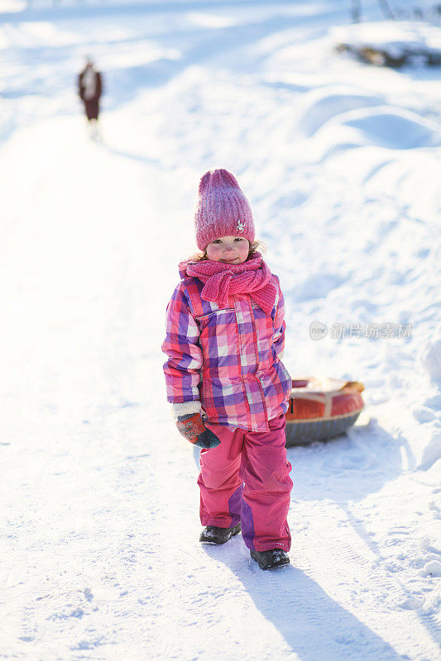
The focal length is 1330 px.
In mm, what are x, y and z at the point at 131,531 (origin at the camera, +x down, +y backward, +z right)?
(920, -6078, -408)

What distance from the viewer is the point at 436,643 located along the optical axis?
4492 millimetres

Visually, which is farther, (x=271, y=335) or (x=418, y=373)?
(x=418, y=373)

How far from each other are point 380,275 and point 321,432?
427 centimetres

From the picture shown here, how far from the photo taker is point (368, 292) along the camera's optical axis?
11680mm

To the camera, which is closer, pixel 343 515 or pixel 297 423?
pixel 343 515

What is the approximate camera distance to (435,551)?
5539mm

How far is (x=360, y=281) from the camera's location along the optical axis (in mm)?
12102

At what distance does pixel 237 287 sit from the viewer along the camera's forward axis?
5.31m

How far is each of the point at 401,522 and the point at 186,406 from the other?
1376 millimetres

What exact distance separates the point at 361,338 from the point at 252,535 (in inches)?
196

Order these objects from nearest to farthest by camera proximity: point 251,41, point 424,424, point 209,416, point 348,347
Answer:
point 209,416 → point 424,424 → point 348,347 → point 251,41

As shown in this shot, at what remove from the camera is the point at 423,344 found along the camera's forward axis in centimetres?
946

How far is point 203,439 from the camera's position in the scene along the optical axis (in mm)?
5328

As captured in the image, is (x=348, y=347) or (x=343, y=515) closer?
(x=343, y=515)

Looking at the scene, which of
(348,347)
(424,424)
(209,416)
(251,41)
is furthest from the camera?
(251,41)

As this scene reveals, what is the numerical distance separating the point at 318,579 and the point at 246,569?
0.33m

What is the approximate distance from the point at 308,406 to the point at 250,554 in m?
2.17

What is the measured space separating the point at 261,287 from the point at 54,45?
64018 millimetres

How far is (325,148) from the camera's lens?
64.4ft

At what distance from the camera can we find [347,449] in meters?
7.94

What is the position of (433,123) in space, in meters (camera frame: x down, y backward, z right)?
(-3.22, -20.69, 3.32)

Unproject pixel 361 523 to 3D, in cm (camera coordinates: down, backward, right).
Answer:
(91, -625, 66)
